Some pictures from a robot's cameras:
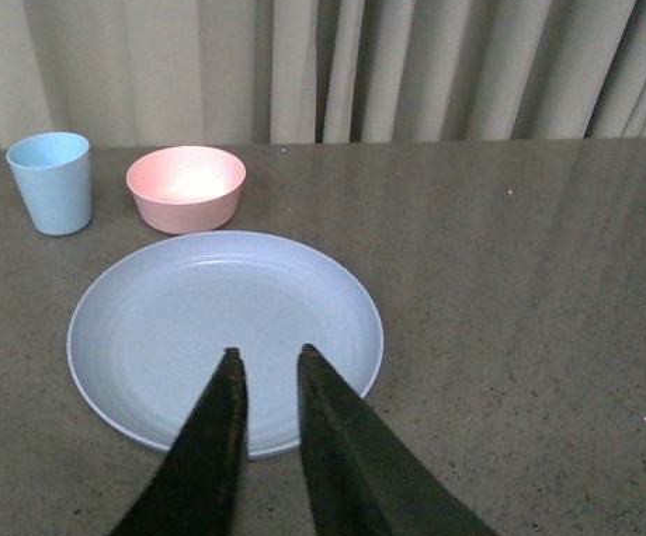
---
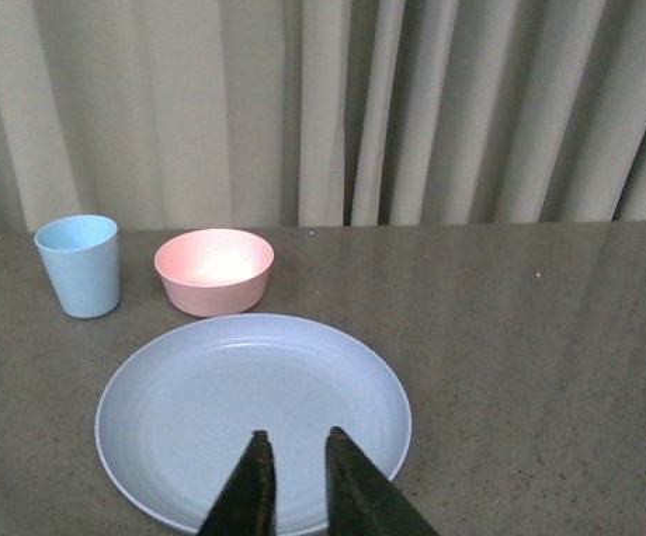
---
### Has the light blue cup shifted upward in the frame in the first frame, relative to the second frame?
Yes.

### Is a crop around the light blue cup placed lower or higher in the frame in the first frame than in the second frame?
Higher.

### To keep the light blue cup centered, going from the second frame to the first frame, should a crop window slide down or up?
Up.

